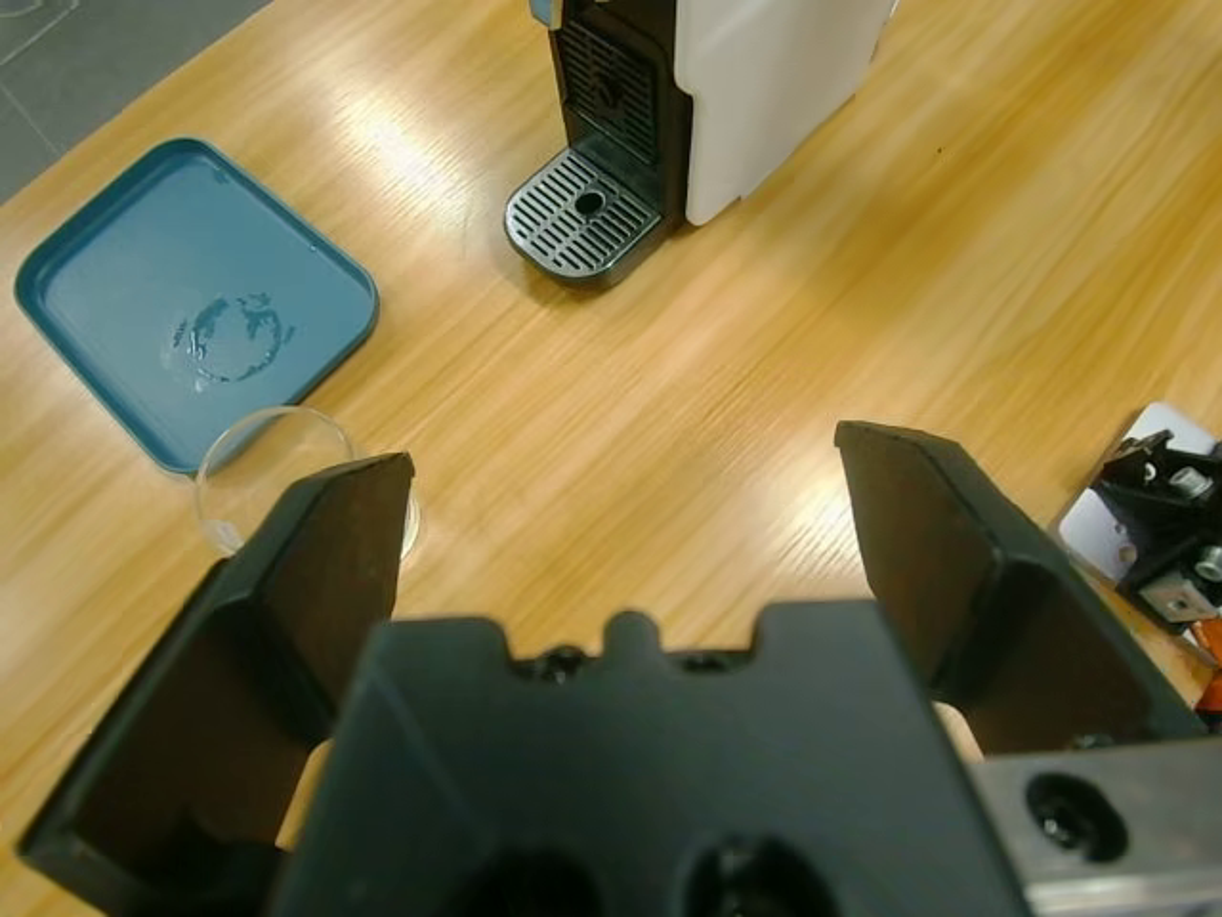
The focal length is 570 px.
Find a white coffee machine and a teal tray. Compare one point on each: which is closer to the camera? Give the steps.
White coffee machine: at (736, 86), depth ≈ 28.8 cm
Teal tray: at (193, 295), depth ≈ 37.5 cm
Comparison: 28.8 < 37.5
Closer to the camera: white coffee machine
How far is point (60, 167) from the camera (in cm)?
41.6
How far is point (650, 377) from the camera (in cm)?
34.8
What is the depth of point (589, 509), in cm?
32.7
